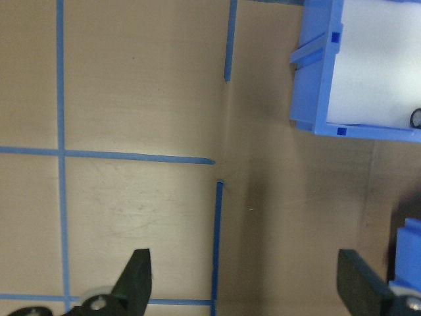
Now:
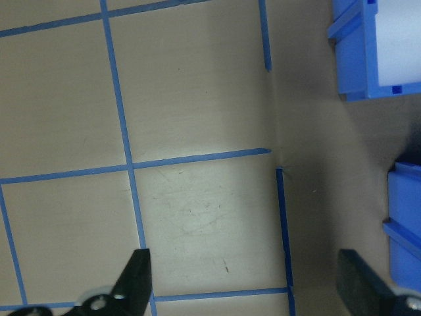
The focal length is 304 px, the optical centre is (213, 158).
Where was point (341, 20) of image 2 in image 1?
[305, 49]
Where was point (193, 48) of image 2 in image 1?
[153, 40]
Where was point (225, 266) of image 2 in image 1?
hidden
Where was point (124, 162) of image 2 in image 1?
[55, 147]
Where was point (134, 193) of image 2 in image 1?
[61, 183]
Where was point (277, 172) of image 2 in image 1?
[217, 185]
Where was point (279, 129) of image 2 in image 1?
[227, 142]
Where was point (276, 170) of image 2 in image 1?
[217, 183]
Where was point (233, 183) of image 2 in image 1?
[172, 189]
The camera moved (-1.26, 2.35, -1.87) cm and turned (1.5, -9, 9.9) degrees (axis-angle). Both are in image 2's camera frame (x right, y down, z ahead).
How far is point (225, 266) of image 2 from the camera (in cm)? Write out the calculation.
In image 1: hidden, so can't triangulate
Depth ≈ 51.3 cm
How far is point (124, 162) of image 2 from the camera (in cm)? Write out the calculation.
In image 1: (55, 147)
Lens distortion: small
With the camera's turn undone = (55, 147) rotated by (-1.5, 9, -9.9) degrees = (112, 177)
Parallax in y = 177 - 162 = 15 px
Pixels from centre = 177 - 158 = 19 px
Depth = (focal length × move down - pixels from centre × move ahead) / parallax = (304 × 2.35 - 19 × (-1.87)) / 15 = (714.4 - (-35.53)) / 15 = 749.93 / 15 = 50.0 cm
